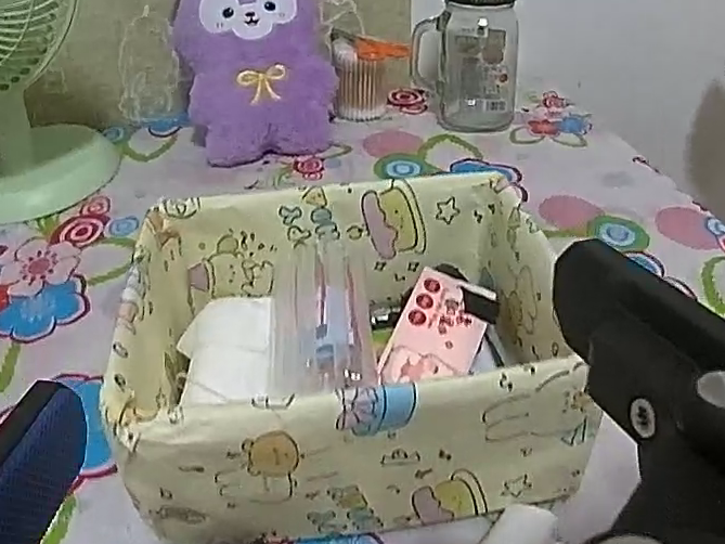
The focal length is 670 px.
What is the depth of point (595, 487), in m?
0.287
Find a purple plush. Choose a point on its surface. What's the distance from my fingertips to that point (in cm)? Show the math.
Where the fingertips would meet: pixel (357, 370), depth: about 13.1 cm
Purple plush: pixel (245, 28), depth: about 57.7 cm
Ahead = object depth - fingertip depth = 57.7 - 13.1 = 44.6 cm
Right of the fingertips: about -10.1 cm
Down from the fingertips: about -18.4 cm
Straight-line distance = sqrt(ahead^2 + right^2 + down^2) = sqrt(44.6^2 + (-10.1)^2 + (-18.4)^2) = 49.3 cm
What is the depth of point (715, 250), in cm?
45.0
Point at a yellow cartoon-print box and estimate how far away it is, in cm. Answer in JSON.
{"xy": [396, 454], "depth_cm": 23.9}
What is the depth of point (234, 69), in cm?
57.2
